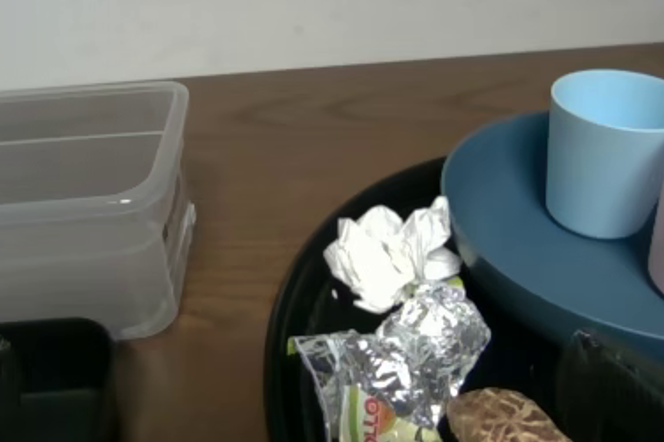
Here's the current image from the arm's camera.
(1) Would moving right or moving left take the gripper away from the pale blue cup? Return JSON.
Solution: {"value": "left"}
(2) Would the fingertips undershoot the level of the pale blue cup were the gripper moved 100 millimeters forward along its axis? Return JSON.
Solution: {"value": true}
